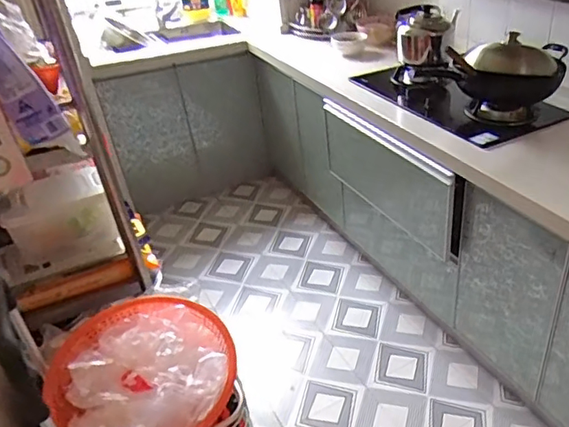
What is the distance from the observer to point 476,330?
5.768ft

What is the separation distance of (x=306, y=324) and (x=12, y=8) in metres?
1.369

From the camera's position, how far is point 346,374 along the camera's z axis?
1.846 m

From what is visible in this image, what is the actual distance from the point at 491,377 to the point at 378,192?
770 millimetres

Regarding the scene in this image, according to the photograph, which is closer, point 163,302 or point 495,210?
point 163,302

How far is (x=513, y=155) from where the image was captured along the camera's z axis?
1.449 m

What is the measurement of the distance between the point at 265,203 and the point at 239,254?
17.86 inches

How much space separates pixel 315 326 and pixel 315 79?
0.953 meters

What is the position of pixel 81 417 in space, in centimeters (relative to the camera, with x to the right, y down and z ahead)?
(-38.5, 40.0, 110.5)

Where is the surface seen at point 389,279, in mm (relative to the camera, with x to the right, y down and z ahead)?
(472, 292, 2263)

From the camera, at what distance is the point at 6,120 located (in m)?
1.088

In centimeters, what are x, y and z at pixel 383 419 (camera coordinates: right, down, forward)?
(32.5, 67.1, 166.6)

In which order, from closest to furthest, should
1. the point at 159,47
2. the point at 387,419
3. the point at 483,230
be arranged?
the point at 483,230 < the point at 387,419 < the point at 159,47

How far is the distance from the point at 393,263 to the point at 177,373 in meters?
1.359

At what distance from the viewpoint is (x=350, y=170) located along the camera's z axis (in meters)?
2.015

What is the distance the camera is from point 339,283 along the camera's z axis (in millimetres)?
2271

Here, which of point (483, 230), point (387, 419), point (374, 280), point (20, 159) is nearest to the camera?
point (20, 159)

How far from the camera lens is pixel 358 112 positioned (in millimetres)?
1823

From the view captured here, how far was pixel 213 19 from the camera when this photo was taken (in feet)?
9.078

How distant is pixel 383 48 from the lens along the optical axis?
224.9 centimetres

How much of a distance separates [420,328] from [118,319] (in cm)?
120.7

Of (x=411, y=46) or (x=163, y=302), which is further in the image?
(x=411, y=46)
